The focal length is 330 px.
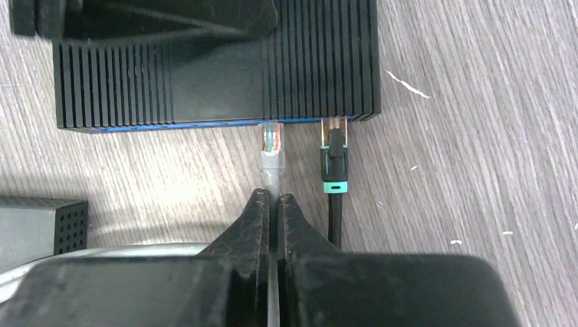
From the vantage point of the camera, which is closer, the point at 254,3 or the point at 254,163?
the point at 254,3

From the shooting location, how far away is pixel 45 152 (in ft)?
0.541

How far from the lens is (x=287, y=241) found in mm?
88

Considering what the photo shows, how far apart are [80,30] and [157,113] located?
51 millimetres

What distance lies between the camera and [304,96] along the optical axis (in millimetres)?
139

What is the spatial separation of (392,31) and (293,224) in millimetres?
118

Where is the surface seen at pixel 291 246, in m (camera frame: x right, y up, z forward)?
(0.001, -0.021, 0.085)

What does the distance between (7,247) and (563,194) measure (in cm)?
26.6

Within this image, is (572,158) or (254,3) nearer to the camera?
(254,3)

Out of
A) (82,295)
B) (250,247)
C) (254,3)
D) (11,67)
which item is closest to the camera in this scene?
(82,295)

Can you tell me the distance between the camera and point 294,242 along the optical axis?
3.46 inches

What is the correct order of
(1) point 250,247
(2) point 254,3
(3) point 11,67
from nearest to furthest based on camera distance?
(1) point 250,247
(2) point 254,3
(3) point 11,67

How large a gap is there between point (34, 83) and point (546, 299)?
28.5cm

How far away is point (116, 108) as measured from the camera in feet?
0.459

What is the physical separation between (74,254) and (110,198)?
0.098 feet

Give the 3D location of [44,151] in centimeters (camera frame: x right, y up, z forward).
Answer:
(-12.5, 0.6, 16.5)

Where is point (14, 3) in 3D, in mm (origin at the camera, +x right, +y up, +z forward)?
(-63, 37, 73)

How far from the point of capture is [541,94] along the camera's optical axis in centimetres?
16.9

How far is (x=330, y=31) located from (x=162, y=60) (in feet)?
0.234

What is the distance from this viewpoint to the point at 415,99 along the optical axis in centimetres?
16.8

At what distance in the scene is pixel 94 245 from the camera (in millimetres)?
167

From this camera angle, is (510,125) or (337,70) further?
(510,125)

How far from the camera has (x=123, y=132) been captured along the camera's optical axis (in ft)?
0.539
